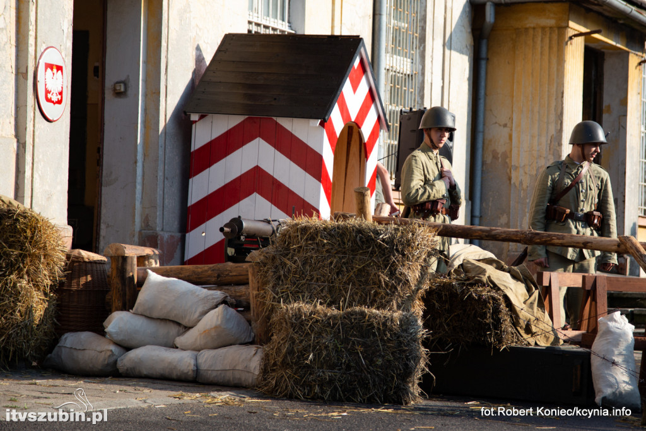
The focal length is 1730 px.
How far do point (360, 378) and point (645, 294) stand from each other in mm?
13245

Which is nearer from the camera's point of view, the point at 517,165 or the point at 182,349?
the point at 182,349

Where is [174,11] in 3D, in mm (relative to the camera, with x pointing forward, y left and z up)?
(15227, 1307, 1796)

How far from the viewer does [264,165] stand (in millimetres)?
14633

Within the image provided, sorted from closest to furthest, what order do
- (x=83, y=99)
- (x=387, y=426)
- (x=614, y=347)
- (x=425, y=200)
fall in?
(x=387, y=426)
(x=614, y=347)
(x=425, y=200)
(x=83, y=99)

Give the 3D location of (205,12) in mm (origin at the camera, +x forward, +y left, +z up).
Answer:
(15969, 1080, 1866)

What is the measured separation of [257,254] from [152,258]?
215cm

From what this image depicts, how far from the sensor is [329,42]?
1552cm

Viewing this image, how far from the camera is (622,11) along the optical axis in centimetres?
2641

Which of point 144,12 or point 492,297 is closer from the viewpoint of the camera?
point 492,297

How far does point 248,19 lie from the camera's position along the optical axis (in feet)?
58.2

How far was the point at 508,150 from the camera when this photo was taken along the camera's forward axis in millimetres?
26234

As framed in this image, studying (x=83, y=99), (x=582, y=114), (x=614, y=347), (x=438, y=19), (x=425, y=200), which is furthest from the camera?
(x=582, y=114)

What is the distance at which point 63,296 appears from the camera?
38.7 feet

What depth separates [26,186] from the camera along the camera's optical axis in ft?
40.4

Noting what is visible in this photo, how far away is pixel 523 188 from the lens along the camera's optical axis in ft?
85.2

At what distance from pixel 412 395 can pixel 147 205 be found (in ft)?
18.4

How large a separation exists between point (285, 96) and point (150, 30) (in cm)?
139

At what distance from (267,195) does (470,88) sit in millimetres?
11659

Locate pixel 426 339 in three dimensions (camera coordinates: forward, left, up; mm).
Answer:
(11328, -679, -811)

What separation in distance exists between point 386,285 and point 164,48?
5.32m

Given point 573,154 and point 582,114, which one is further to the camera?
point 582,114

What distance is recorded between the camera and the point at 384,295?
1033 centimetres
